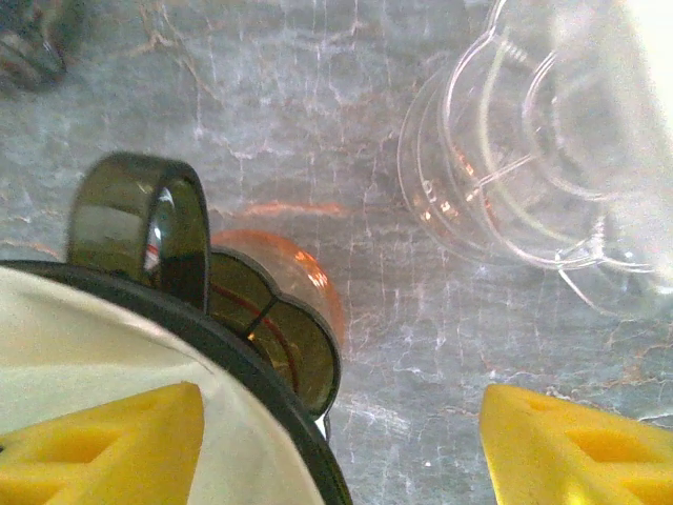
<question>Please give distance of the surface at (147, 58) from the surface at (137, 85).</question>
<answer>Measured in 3D, the distance from the surface at (147, 58) to the surface at (137, 85) is 1.6cm.</answer>
<question>Report the depth value at the surface at (147, 58).</question>
<answer>The z-distance from the camera to the surface at (147, 58) is 21.8cm.</answer>
<question>How far apart, point to point, are the surface at (515, 275) and the surface at (502, 149)?</question>
<answer>Measured in 3D, the distance from the surface at (515, 275) to the surface at (502, 149) is 12.0cm.</answer>
